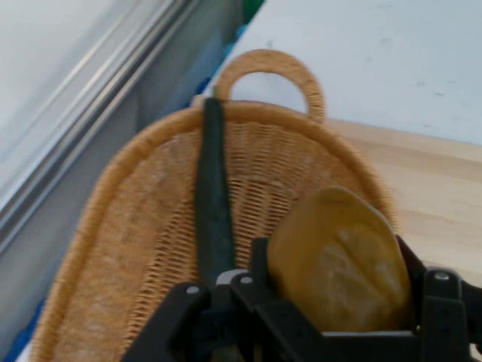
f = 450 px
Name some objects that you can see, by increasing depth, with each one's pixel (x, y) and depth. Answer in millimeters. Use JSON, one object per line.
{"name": "green cucumber", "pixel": [215, 240], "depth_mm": 383}
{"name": "wicker basket", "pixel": [133, 240], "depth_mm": 433}

